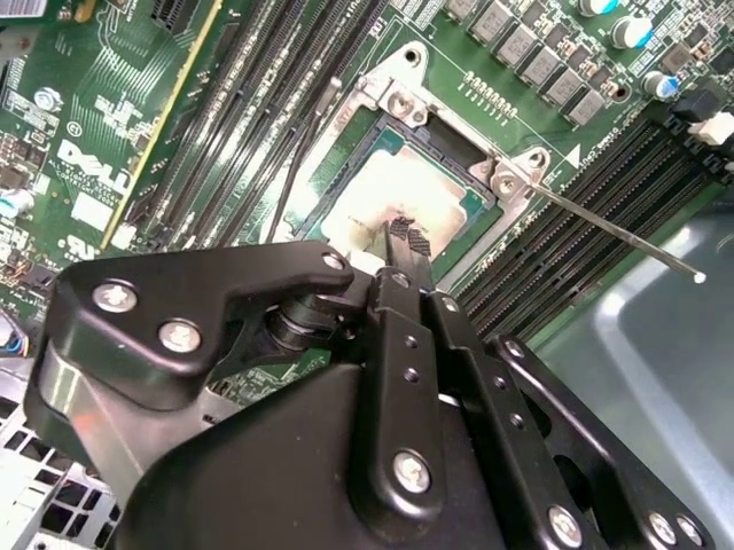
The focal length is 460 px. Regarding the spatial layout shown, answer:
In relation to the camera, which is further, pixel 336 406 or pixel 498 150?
pixel 498 150

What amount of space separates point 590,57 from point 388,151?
70 millimetres

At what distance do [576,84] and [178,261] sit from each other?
5.04 inches

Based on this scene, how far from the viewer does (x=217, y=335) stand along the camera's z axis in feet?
0.248

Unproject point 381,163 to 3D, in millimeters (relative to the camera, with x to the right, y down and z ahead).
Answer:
(5, -37, 155)

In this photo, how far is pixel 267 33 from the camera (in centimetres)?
14.0

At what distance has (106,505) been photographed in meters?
0.217

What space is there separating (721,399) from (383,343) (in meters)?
0.113

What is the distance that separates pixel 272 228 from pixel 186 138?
0.142 ft

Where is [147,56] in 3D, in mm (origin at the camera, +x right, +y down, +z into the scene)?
(-71, -70, 147)

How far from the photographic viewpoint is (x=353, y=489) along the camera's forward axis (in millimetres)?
64

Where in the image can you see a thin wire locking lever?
[608, 229]

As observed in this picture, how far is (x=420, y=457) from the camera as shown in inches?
2.64

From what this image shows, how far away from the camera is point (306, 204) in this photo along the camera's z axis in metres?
0.169

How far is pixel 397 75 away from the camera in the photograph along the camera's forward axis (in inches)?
5.71

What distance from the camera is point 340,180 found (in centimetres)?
16.3

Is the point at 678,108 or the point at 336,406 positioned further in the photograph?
the point at 678,108

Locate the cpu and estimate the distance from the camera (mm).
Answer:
(361,206), 163 mm

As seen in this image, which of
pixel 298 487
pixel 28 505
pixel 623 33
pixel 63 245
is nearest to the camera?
pixel 298 487
